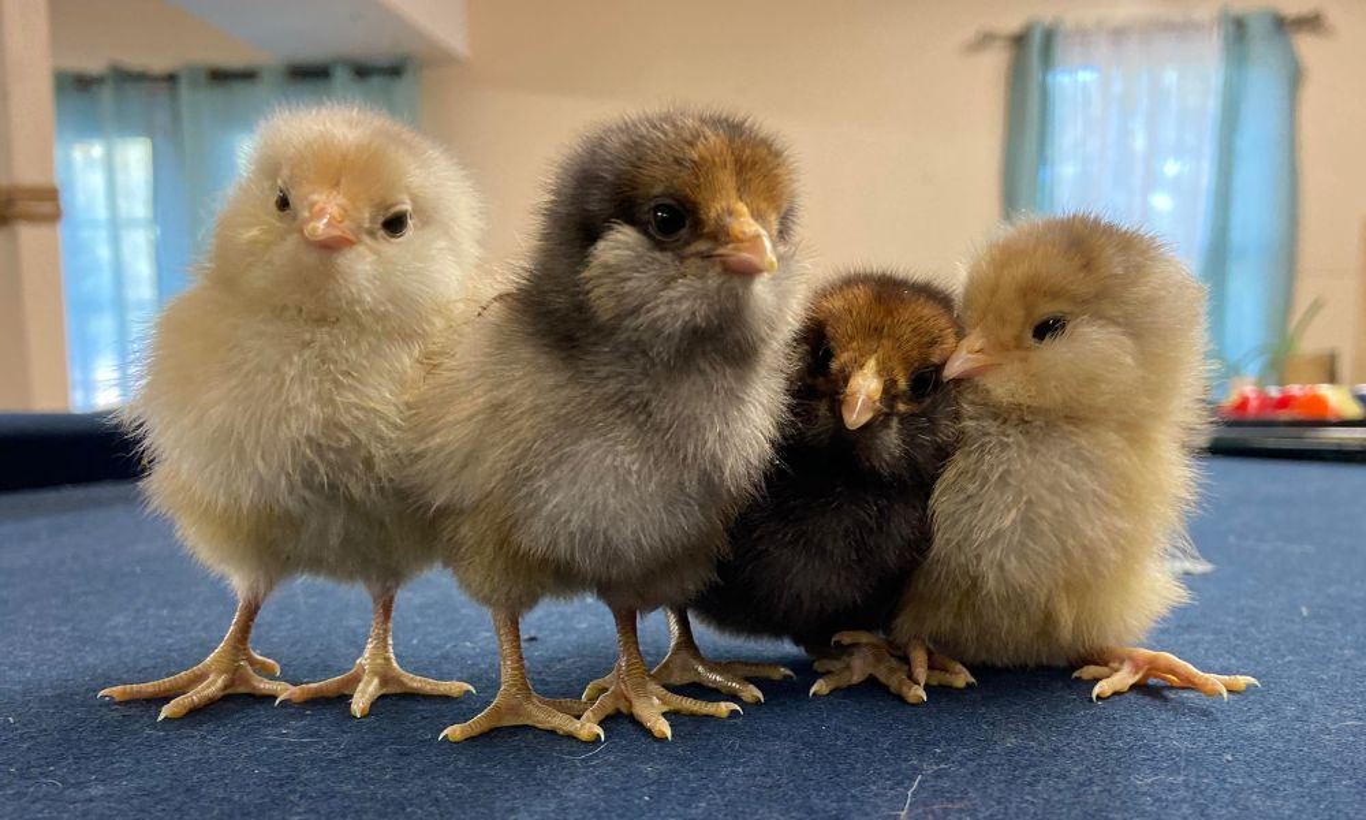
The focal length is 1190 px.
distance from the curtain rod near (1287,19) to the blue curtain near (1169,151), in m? Close to 0.56 meters.
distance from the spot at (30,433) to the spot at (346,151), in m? Close to 1.55 meters.
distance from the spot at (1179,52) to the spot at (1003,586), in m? Close to 3.22 meters.
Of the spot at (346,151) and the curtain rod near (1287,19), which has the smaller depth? Should be the spot at (346,151).
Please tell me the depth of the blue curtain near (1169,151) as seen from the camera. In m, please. The camera is 3.95 meters from the blue curtain near (1169,151).
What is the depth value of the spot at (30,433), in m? Maybe 2.39 meters.
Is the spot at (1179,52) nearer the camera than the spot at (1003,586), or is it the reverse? The spot at (1003,586) sits closer.
